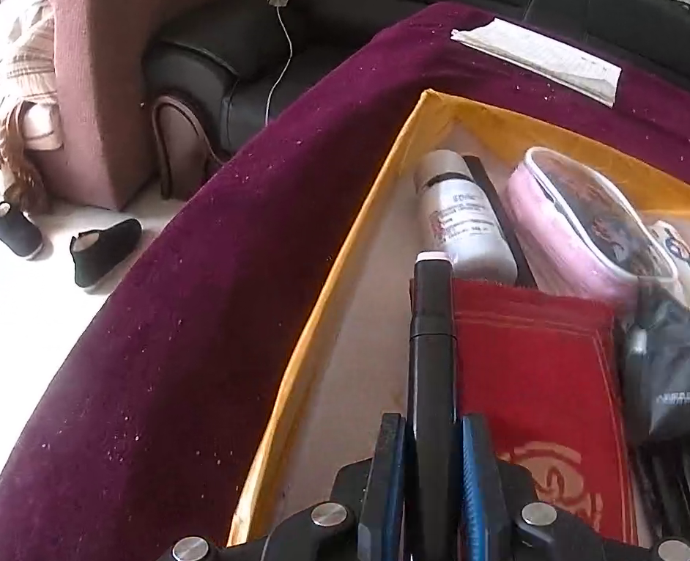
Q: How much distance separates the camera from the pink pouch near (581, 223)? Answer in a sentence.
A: The depth is 0.178m.
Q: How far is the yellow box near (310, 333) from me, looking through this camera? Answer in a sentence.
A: The yellow box near (310, 333) sits about 0.119m away.
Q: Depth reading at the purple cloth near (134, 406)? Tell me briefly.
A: 0.135m or so.
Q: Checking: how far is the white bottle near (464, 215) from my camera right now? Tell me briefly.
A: Maybe 0.174m.
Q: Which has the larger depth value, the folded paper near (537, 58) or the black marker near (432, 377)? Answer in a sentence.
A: The folded paper is the farther one.
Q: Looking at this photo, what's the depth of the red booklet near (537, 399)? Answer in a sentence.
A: The red booklet near (537, 399) sits about 0.122m away.
